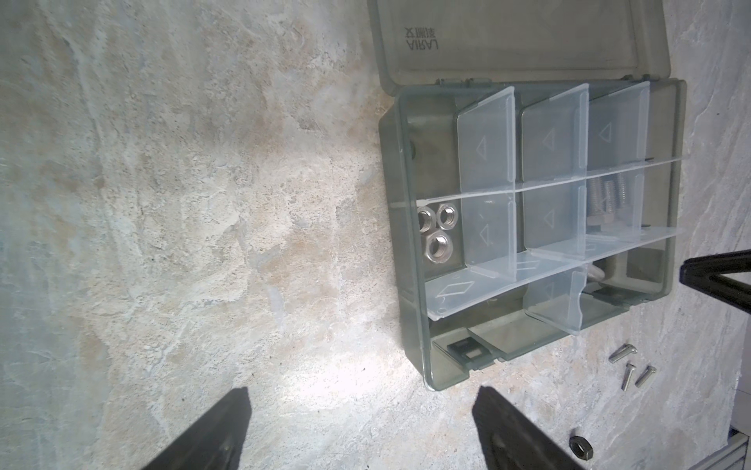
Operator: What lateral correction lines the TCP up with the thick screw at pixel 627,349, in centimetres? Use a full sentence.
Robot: The lateral shift required before the jaws line up with the thick screw at pixel 627,349 is 36cm to the right.
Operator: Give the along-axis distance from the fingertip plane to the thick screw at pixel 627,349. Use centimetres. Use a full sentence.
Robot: Ignoring sideways offset, the thick screw at pixel 627,349 is ahead of the fingertips along the gripper's pointing direction by 19cm.
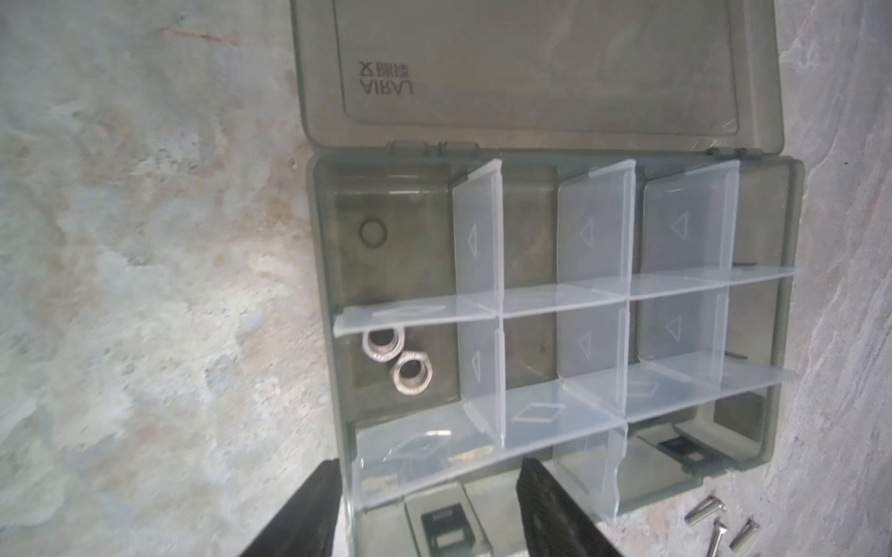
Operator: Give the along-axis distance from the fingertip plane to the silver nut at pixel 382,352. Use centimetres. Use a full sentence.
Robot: Ignoring sideways offset, the silver nut at pixel 382,352 is ahead of the fingertips along the gripper's pointing direction by 8cm.
